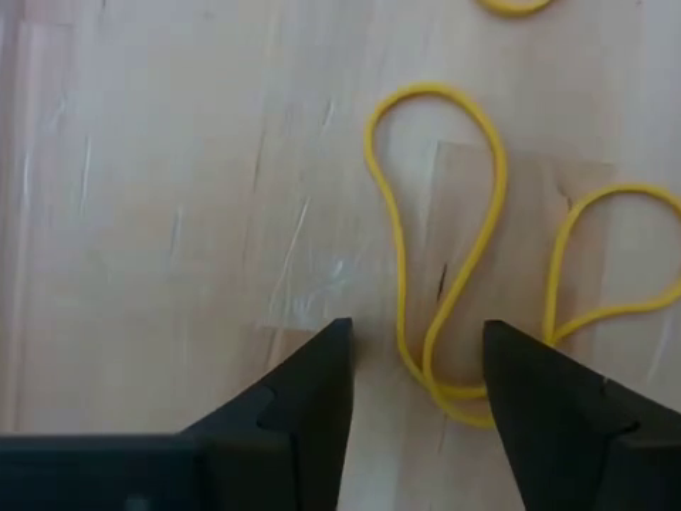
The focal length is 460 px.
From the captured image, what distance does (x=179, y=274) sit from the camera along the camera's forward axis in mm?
110

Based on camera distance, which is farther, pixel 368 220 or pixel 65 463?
pixel 368 220

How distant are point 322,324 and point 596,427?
6.3 cm

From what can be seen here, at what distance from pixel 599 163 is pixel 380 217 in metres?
0.05

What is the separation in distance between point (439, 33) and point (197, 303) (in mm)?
84

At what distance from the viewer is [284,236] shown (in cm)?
10.8

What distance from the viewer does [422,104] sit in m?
0.10

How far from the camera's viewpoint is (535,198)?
10.4 centimetres

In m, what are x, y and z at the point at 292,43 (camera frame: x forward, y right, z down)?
(0.106, -0.011, -0.049)

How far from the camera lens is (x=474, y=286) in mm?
106

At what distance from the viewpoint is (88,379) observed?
11.3 cm

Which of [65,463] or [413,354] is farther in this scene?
[413,354]

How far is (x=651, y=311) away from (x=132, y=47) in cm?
13.6

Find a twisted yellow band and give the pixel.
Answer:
(430, 339)

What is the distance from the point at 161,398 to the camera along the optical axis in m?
0.11

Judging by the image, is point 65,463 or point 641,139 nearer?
point 65,463

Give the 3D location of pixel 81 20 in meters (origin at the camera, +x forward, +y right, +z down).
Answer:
(0.110, -0.059, -0.054)

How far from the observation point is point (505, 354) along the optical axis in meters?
0.09
